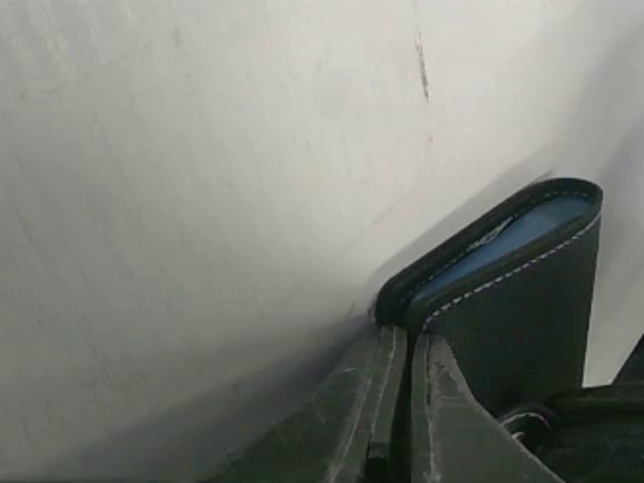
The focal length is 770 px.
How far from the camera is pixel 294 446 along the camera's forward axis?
0.09 metres

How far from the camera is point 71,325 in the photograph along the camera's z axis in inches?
3.88

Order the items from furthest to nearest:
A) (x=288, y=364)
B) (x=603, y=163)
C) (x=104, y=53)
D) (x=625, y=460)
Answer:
(x=603, y=163), (x=625, y=460), (x=288, y=364), (x=104, y=53)

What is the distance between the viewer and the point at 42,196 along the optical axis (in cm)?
9.1

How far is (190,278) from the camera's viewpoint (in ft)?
0.37

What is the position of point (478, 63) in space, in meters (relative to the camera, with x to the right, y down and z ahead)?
(0.032, -0.036, 0.153)

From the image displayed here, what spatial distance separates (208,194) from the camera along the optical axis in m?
0.11

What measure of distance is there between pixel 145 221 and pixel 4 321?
2.1 cm

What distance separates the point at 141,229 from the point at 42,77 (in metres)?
0.02

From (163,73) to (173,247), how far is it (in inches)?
0.92

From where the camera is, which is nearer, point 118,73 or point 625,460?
point 118,73

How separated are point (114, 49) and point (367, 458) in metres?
0.06

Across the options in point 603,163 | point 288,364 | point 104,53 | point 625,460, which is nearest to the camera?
point 104,53

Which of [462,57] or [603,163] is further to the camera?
[603,163]

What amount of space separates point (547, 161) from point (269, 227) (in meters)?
0.10

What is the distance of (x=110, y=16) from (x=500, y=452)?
6.6 centimetres

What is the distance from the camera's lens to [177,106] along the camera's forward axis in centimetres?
10.1

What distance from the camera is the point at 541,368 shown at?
18.0cm

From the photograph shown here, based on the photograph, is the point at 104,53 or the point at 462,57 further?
the point at 462,57

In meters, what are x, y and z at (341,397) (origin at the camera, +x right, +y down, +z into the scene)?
(0.003, 0.021, 0.104)

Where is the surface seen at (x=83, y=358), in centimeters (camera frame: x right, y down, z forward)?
(-3.0, 1.5, 10.1)

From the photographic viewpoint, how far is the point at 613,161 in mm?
231

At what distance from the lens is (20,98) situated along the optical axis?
0.09m
